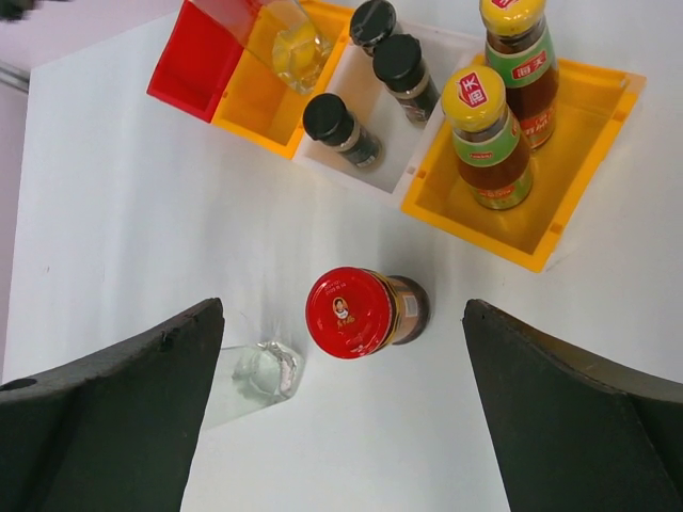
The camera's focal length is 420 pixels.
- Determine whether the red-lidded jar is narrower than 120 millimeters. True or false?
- true
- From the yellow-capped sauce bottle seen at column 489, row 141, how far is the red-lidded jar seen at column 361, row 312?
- around 137 millimeters
